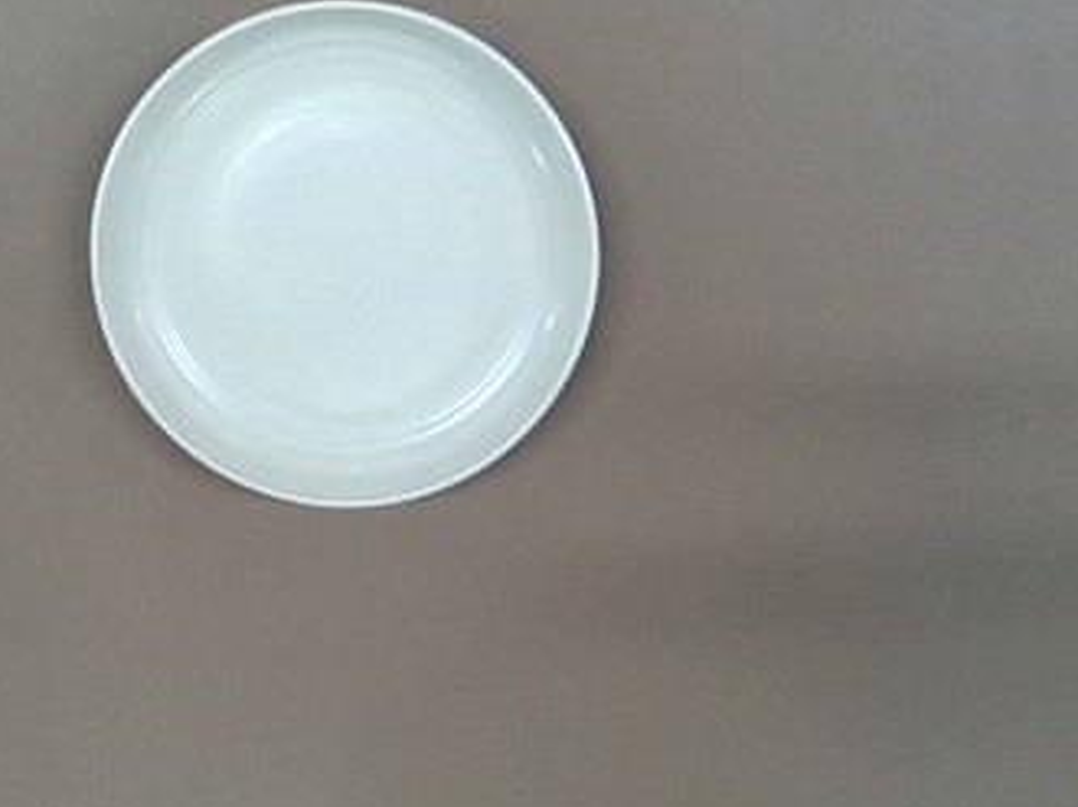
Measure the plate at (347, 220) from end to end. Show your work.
Actual span ≈ 19.7 cm
Edges: (93, 253), (599, 253)
Span in pixels = 599 - 93 = 506 px
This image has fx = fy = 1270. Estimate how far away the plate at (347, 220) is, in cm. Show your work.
Depth = focal length × actual span / span in pixels = 1270 × 19.7 / 506 = 49.4 cm
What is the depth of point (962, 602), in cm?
55.1
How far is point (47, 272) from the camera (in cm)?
51.6
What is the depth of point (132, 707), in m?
0.564
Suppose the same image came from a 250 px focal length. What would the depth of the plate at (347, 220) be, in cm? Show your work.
Depth = focal length × actual span / span in pixels = 250 × 19.7 / 506 = 9.7 cm
